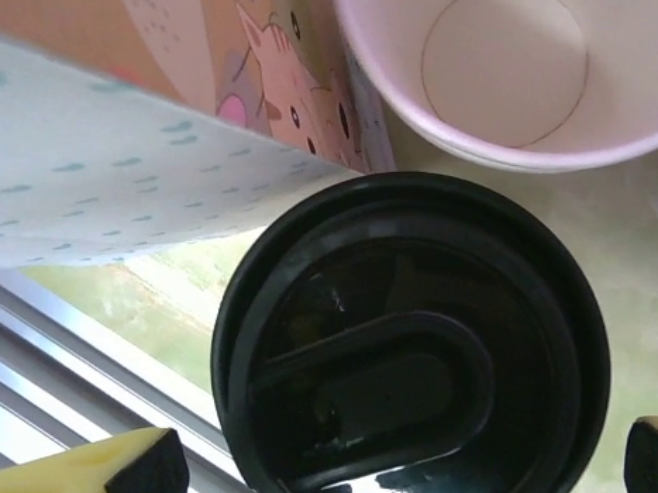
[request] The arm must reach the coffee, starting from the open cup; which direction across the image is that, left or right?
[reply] Left
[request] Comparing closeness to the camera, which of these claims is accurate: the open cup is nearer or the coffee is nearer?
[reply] The coffee is nearer
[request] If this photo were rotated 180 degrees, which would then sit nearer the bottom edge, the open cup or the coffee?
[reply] The open cup
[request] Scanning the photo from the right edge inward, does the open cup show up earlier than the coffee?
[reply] Yes
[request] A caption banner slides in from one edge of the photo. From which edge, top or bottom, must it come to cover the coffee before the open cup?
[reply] Bottom
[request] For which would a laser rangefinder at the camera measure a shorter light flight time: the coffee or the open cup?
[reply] The coffee
